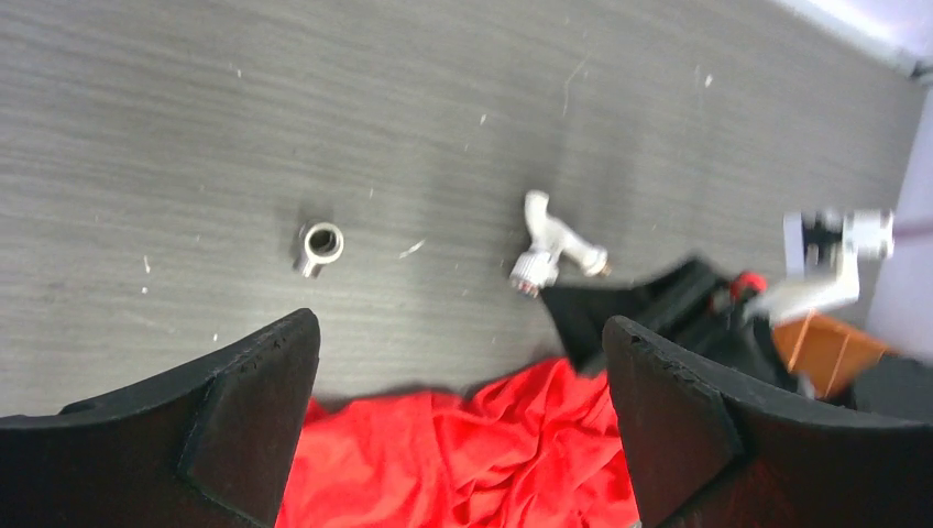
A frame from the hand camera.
Which way should the camera pan to bring the grey fitting located at <319, 235> to the centre of the view, left or right?

left

If someone said the camera shows the grey fitting located at <319, 235> on the gripper's left, would you disagree or agree?

agree

